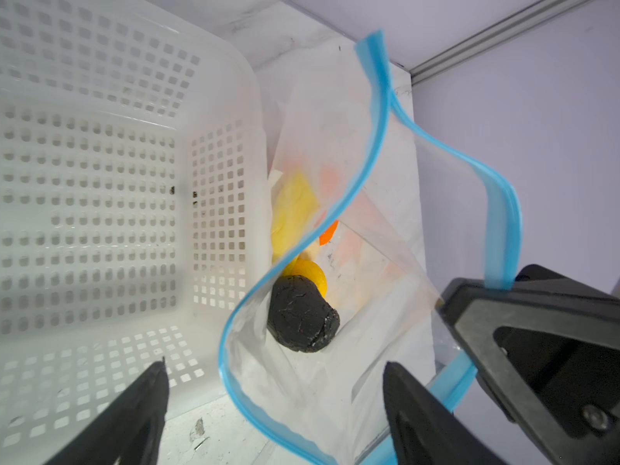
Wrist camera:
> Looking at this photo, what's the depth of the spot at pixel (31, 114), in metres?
Its depth is about 0.19 m.
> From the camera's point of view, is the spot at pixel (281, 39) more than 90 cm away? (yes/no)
No.
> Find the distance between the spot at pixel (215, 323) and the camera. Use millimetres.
Roughly 244 mm from the viewpoint.
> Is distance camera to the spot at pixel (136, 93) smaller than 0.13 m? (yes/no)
No.
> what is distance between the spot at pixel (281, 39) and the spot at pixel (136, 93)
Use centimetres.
Looks like 25 cm.
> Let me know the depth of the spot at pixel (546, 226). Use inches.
The spot at pixel (546, 226) sits about 23 in away.
